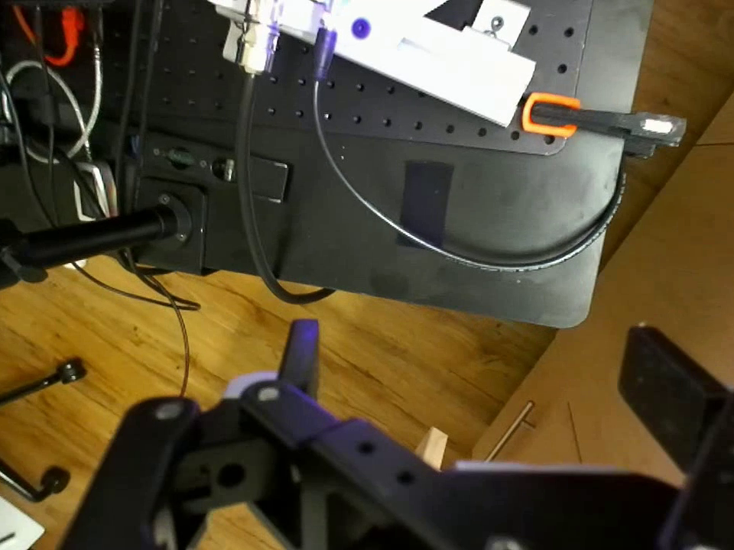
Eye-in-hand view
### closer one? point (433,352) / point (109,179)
point (109,179)

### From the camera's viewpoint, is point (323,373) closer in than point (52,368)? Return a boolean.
true

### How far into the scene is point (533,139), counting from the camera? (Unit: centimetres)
44 cm

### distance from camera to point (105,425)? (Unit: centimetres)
155 cm

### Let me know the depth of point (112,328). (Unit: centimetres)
149 cm

